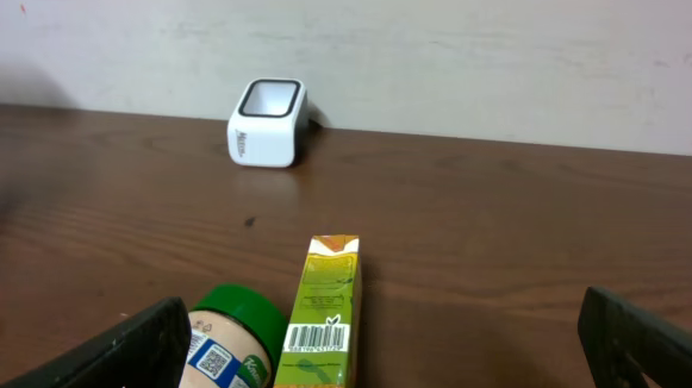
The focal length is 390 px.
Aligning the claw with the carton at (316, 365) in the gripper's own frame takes 3.3 cm left and 10.3 cm down.
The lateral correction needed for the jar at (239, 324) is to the left.
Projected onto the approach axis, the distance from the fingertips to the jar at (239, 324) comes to 9.6 cm.
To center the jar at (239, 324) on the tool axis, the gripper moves 8.0 cm left and 9.3 cm down.
